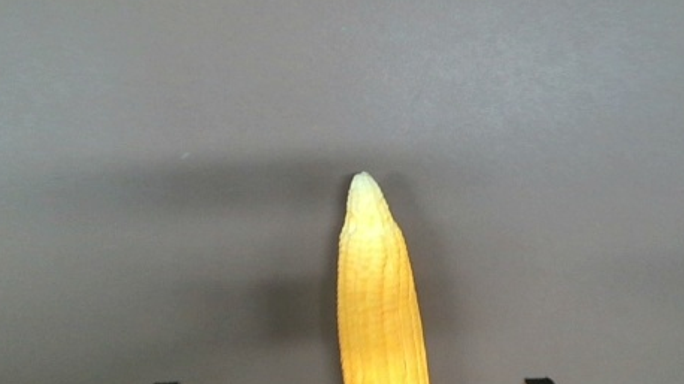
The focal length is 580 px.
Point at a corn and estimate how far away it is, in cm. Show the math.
Pixel: (378, 310)
Endpoints: (340, 357), (425, 348)
Size in pixels = sqrt((425 - 340)^2 + (357 - 348)^2) = 85 px
Actual size ≈ 4.5 cm
Distance from the camera = focal length * actual size / size in pixels = 580 * 4.5 / 85 = 30.7 cm
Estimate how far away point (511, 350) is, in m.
0.346
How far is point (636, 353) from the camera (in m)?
0.344
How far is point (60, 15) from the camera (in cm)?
33.0
